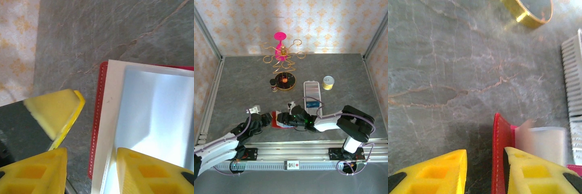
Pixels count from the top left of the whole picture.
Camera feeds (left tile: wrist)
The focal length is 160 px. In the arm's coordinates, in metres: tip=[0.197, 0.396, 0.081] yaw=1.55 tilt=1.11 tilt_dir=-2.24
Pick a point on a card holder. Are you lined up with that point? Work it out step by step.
Card holder: pixel (151, 105)
Where the gripper would land if it went straight down: (98, 154)
Error right in the image ~ 0.016 m
Error up in the image ~ 0.029 m
Image right, in the arm's axes = (cos(yaw), sin(yaw)) = (cos(1.55), sin(1.55)) = (0.021, 1.000)
Image up, in the arm's axes = (-sin(yaw), cos(yaw)) = (-1.000, 0.021)
Move = error right * image right + error up * image up = 0.016 * (0.021, 1.000) + 0.029 * (-1.000, 0.021) = (-0.029, 0.017) m
New position = tip + move = (0.197, 0.396) + (-0.029, 0.017) = (0.168, 0.413) m
Length of the move = sqrt((-0.029)**2 + 0.017**2) = 0.034 m
Lined up (within 0.02 m)? 0.034 >= 0.02, so no
